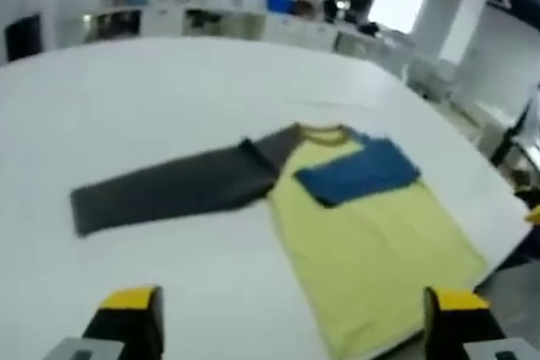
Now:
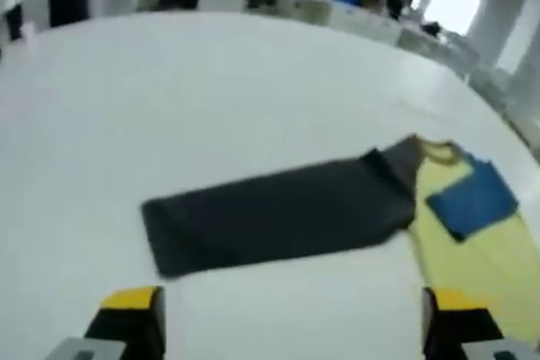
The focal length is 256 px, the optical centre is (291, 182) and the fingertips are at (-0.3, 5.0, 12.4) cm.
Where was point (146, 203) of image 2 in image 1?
[73, 191]
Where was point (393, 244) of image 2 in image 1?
[250, 209]
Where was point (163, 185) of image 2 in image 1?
[89, 175]
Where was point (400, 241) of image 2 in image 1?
[257, 207]
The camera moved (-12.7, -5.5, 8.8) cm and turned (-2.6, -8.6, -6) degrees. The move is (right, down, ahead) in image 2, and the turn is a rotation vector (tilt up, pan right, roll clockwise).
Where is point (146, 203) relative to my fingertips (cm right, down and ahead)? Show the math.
In image 1: (73, 191)
Lens distortion: too large to triangulate
Estimated depth ≈ 23.7 cm
Right of the camera ≈ -15.2 cm
Down from the camera ≈ 2.2 cm
Offset = (right, down, depth) - fingertips = (-15.2, 2.2, 23.7) - (-0.3, 5.0, 12.4) = (-14.9, -2.8, 11.3) cm
Between the fingers? no
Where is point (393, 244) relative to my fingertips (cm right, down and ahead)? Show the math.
In image 1: (250, 209)
Lens distortion: too large to triangulate
Estimated depth ≈ 27.9 cm
Right of the camera ≈ 12.0 cm
Down from the camera ≈ 7.3 cm
Offset = (right, down, depth) - fingertips = (12.0, 7.3, 27.9) - (-0.3, 5.0, 12.4) = (12.3, 2.3, 15.5) cm
Between the fingers? no
